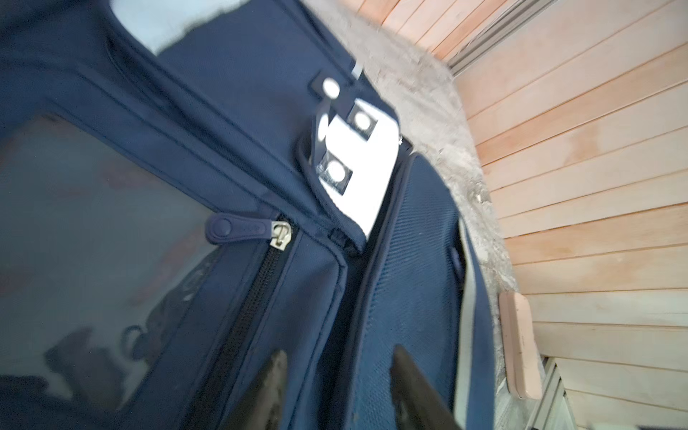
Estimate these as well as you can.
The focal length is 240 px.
[request] Give me the range from the camera to point x=623, y=14.
A: 30.0 centimetres
B: 44.0 centimetres
[reply] B
[request] How far are point x=71, y=263 and point x=323, y=301 from each other?
A: 73.2 centimetres
B: 11.7 centimetres
C: 39.8 centimetres
D: 21.6 centimetres
[reply] B
[request] In this picture, how far from the camera is point x=71, y=263?
A: 10.9 centimetres
B: 5.5 centimetres
[reply] A
[request] Compute the depth of point x=193, y=111 in camera coordinates.
A: 22.1 centimetres
B: 37.0 centimetres
C: 7.8 centimetres
D: 13.1 centimetres
[reply] D
[request] what depth is point x=366, y=220 at
A: 30.0 centimetres
B: 16.4 centimetres
C: 54.8 centimetres
D: 100.0 centimetres
[reply] B
[request] How much larger is the depth of point x=323, y=301 than that of point x=282, y=353?
A: 8.7 centimetres
B: 4.6 centimetres
C: 30.7 centimetres
D: 16.3 centimetres
[reply] B
[request] Given 51 centimetres, is point x=309, y=33 nearer the camera than that?
A: Yes
B: No
[reply] A
